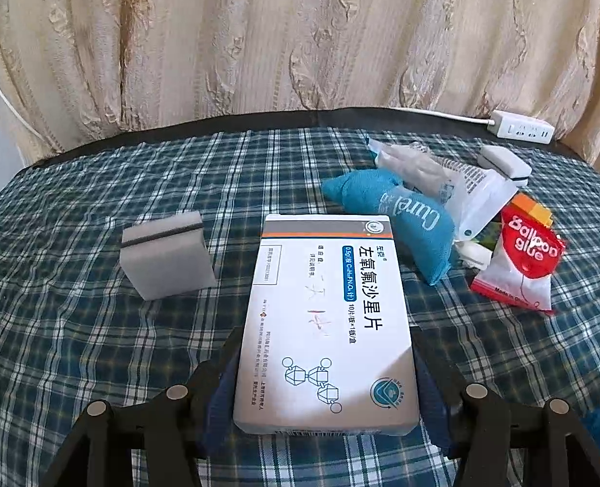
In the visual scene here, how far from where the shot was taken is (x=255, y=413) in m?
0.09

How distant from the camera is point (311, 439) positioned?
117 millimetres

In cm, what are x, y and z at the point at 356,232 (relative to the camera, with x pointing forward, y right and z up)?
(14.0, 2.7, 0.5)

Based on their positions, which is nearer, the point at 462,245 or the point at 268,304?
the point at 268,304

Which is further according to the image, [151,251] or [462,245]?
[462,245]

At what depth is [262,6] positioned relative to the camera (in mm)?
306

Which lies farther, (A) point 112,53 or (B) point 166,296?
(A) point 112,53

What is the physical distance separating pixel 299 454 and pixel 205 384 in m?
0.07

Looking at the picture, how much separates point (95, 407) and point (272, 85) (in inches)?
17.36

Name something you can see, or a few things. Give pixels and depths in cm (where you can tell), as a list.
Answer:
- white medicine box (327, 326): 10.8 cm
- beige curtain (303, 11): 31.8 cm
- grey-white sponge block (167, 253): 15.6 cm
- light blue Curel pouch (400, 215): 18.5 cm
- red balloon glue packet (521, 258): 16.8 cm
- checked tablecloth (61, 350)

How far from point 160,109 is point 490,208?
45.4 cm

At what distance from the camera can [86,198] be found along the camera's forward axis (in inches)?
10.97

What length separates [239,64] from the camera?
0.36 meters

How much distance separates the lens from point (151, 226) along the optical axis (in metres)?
0.16

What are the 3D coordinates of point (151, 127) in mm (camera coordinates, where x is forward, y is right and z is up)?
(415, -243, 187)

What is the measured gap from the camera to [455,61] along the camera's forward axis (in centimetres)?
37.1

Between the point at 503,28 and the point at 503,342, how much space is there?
504 mm

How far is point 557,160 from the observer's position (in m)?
0.39
